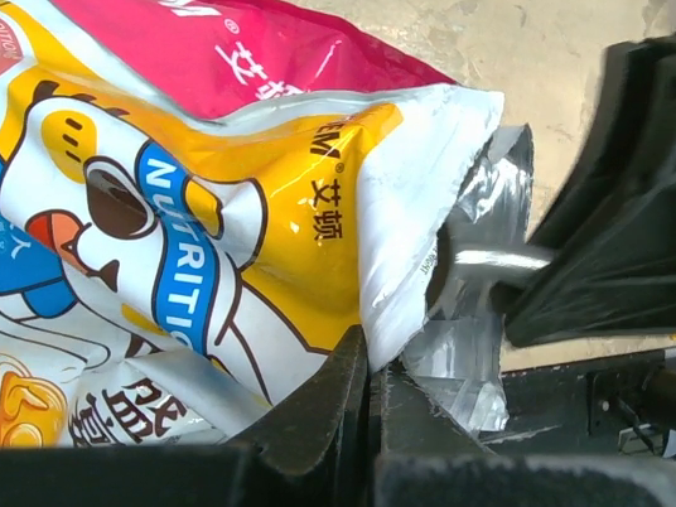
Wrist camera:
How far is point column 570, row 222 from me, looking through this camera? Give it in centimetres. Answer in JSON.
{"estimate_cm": 21.4}
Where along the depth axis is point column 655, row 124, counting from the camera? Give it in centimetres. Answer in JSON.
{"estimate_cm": 17.9}
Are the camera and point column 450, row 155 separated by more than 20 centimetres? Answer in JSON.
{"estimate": false}
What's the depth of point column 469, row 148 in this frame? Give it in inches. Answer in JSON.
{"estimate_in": 5.9}
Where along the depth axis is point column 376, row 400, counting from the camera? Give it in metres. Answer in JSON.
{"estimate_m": 0.095}
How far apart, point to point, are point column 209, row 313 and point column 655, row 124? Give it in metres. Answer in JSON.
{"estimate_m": 0.163}
